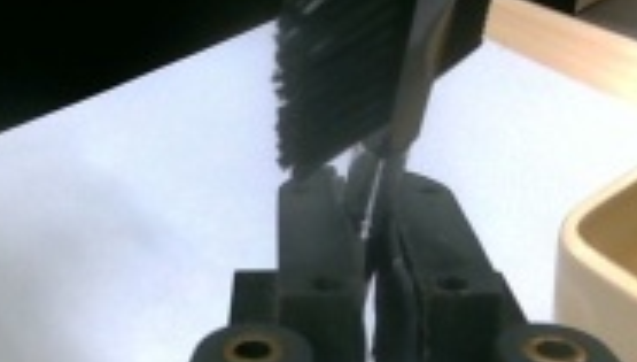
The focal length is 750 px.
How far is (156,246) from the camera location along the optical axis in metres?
0.437

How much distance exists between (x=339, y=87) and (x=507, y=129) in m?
0.406

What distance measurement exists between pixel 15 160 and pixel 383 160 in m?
0.507

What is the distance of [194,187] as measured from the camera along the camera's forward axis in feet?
1.565

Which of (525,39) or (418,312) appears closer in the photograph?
(418,312)

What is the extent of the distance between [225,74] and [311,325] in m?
0.531

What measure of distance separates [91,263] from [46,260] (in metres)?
0.031

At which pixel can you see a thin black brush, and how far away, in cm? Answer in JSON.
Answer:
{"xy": [414, 53], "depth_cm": 8.3}

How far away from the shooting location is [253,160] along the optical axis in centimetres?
49.0

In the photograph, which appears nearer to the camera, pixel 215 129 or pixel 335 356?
pixel 335 356

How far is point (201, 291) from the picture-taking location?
0.400 meters

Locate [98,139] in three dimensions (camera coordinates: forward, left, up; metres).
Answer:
(0.544, 0.162, 0.030)

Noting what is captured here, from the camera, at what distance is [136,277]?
0.417 meters

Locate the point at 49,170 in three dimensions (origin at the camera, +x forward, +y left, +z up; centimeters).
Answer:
(52.3, 19.1, 0.7)

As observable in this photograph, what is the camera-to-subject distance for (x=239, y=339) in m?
0.071

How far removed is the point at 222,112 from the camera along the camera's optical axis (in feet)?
1.800

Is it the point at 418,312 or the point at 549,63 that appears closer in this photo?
the point at 418,312

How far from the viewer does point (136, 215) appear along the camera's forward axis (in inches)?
18.20
